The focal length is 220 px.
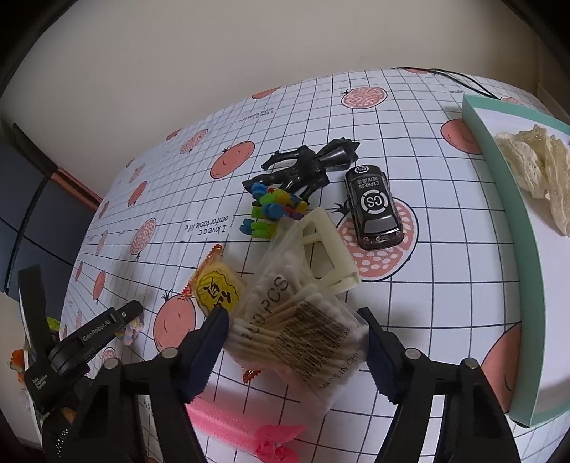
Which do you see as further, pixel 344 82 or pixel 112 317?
pixel 344 82

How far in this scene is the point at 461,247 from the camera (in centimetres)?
11.8

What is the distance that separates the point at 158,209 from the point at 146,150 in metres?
0.43

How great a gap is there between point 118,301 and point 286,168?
0.31 metres

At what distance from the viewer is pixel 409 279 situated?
0.13 meters

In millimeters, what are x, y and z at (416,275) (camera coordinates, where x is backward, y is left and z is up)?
(-125, -83, -16)

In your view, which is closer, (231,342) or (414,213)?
(231,342)

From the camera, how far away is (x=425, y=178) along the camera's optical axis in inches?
5.88

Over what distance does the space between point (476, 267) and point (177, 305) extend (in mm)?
258

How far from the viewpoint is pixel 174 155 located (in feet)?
1.24

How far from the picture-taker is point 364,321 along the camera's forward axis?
0.312 feet

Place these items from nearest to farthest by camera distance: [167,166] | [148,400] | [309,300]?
[309,300] → [148,400] → [167,166]

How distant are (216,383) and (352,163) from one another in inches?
8.80

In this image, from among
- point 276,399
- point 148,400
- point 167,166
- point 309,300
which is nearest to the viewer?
point 309,300

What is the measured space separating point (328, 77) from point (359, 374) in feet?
1.36

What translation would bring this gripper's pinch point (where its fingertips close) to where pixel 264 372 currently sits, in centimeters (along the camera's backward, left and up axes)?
(-0.7, 1.8, -4.8)

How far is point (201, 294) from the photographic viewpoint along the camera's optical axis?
155mm

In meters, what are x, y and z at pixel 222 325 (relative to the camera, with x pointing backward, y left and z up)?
(-0.100, 0.033, -0.036)

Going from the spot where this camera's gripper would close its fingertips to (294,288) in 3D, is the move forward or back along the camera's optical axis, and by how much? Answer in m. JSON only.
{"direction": "back", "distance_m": 0.028}

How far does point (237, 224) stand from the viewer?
8.16 inches

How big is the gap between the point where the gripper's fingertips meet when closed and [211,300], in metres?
0.06

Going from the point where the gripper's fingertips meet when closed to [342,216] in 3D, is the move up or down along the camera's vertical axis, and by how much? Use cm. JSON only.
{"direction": "up", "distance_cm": 6.4}

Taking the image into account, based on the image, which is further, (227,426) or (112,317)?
(112,317)

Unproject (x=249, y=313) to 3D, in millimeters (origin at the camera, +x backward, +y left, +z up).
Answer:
(-105, 20, -31)

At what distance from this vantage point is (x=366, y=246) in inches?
5.46

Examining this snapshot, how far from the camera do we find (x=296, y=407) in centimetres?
11.8

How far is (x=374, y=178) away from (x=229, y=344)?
136 mm
